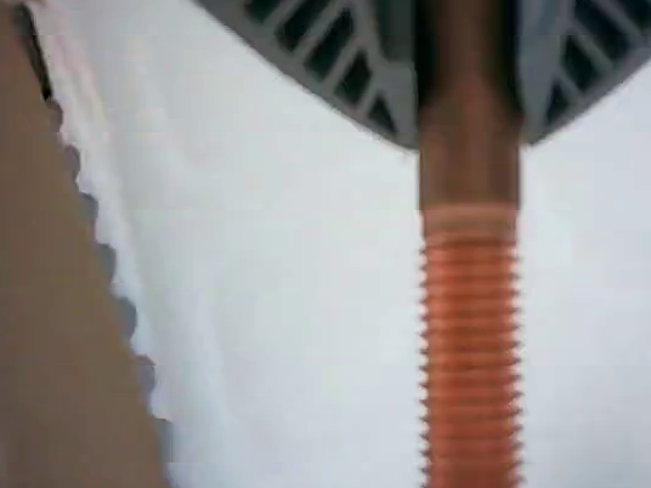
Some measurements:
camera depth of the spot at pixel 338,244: 8.2 inches
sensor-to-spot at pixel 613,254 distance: 10.2 inches
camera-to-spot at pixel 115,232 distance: 7.0 inches
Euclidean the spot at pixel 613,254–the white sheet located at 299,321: 5.9 inches
